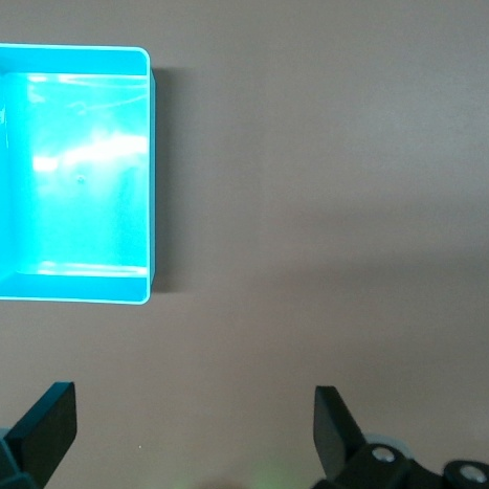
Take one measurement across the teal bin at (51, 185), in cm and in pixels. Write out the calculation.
True size ≈ 32.4 cm
Edges: (51, 299), (53, 45)
Size in the image = √((53 − 51)² + (299 − 45)²) = 254 px
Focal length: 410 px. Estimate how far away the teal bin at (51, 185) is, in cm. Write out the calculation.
Depth = focal length × true size ÷ size in the image = 410 × 32.4 ÷ 254 = 52.3 cm
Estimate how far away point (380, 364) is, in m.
0.670
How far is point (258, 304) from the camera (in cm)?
64.8
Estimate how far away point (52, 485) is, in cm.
71.4
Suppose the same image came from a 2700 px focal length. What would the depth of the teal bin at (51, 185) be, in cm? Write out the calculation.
Depth = focal length × true size ÷ size in the image = 2700 × 32.4 ÷ 254 = 344.4 cm
